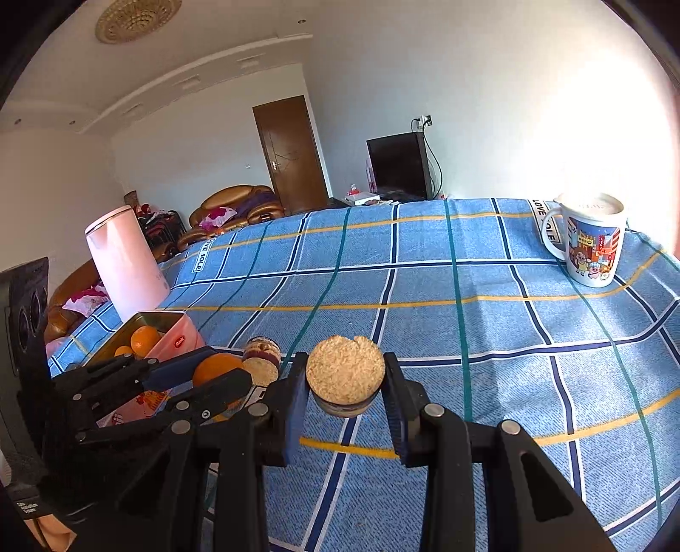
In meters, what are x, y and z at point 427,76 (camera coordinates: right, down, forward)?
(0.511, -1.314, 1.116)

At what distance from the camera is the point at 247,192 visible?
11.529 feet

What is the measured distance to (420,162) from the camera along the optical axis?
1.374 meters

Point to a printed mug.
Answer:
(591, 242)

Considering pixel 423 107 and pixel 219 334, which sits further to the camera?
pixel 423 107

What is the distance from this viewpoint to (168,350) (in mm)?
227

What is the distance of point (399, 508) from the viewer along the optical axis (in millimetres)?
104

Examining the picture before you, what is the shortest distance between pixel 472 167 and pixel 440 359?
1.400m

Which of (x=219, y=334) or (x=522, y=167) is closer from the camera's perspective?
(x=219, y=334)

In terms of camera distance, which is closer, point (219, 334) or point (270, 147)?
point (219, 334)

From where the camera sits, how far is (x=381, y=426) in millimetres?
156

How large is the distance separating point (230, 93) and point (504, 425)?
15.692 feet

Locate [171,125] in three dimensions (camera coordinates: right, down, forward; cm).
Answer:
(-279.8, -271.9, 289.5)

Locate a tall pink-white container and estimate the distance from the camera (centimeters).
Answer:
[123, 263], 36.2 centimeters

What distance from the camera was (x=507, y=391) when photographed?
14.6 centimetres

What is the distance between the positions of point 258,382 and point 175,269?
0.490m

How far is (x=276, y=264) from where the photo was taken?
0.402 meters

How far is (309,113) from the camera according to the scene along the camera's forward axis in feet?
11.919

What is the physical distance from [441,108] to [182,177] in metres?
3.939
